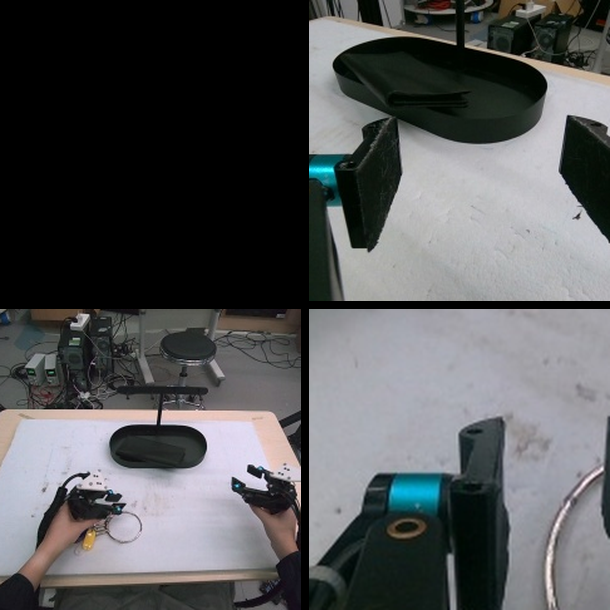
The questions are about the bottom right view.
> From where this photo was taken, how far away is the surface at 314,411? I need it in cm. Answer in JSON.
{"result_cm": 17.2}
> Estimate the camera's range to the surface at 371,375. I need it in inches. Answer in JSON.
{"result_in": 7.1}
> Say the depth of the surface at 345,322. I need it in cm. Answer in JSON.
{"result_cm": 19.6}
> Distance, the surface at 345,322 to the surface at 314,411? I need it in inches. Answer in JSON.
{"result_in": 1.8}
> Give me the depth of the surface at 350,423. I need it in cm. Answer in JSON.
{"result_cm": 16.8}
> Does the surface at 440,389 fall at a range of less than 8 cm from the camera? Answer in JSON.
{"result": false}
